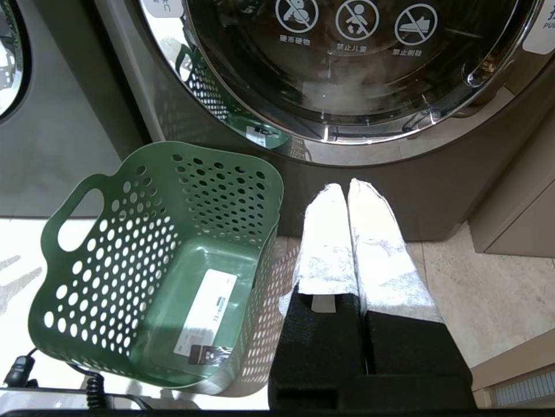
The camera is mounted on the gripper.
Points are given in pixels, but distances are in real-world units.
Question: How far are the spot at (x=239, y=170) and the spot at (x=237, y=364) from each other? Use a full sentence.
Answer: In the real scene, the spot at (x=239, y=170) and the spot at (x=237, y=364) are separated by 32.9 cm, point to point.

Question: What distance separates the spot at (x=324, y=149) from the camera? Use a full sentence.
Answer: The distance between the lens and the spot at (x=324, y=149) is 60.1 cm.

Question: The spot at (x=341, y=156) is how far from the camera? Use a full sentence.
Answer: Looking through the camera, the spot at (x=341, y=156) is about 60.9 cm away.

